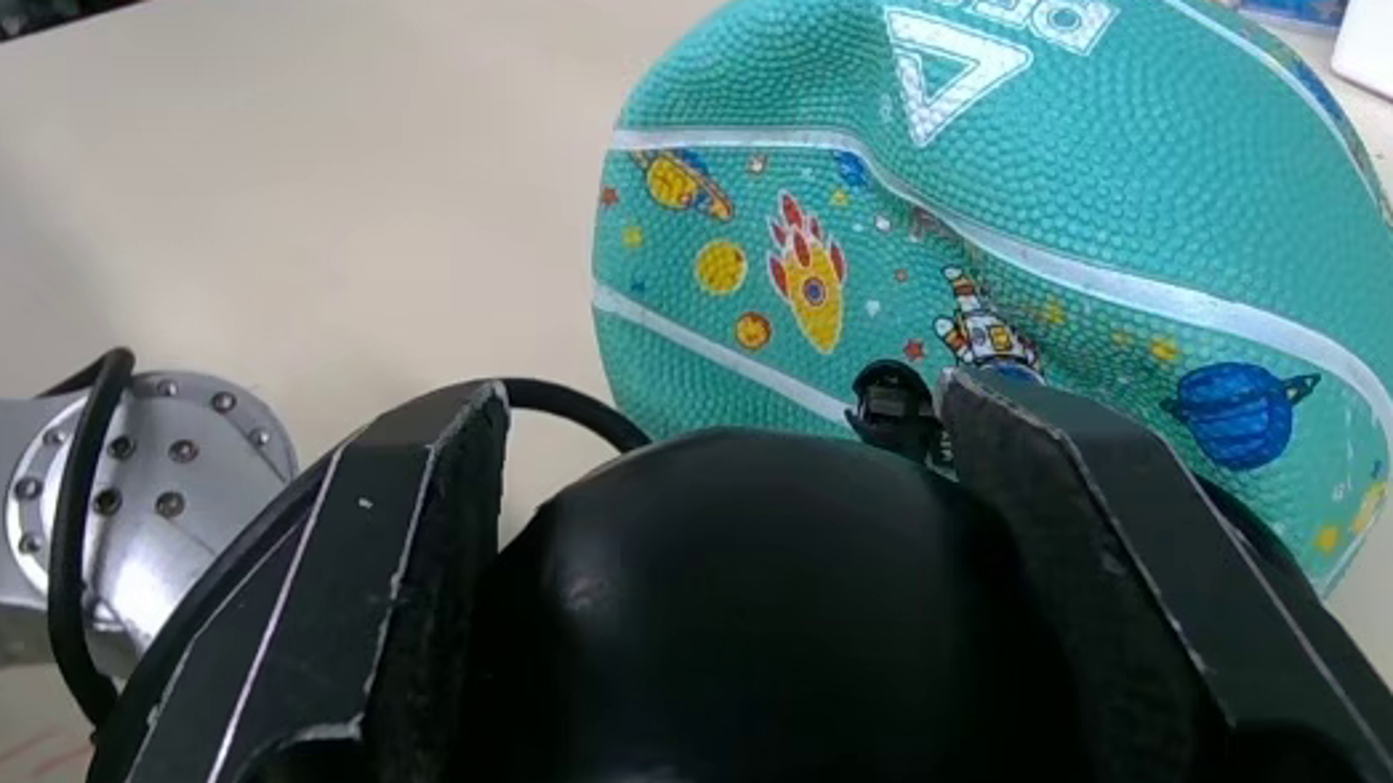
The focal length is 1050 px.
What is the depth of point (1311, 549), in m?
0.174
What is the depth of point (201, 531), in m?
0.219
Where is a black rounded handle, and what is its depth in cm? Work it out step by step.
Position in the image: (757, 685)
Endpoints: (467, 712), (1064, 712)
Size in the image = 1064 - 467 = 597 px
Physical size ≈ 4.2 cm
Distance from the camera = focal length × physical size / size in the image = 1050 × 4.2 / 597 = 7.4 cm
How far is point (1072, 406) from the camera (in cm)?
8.0
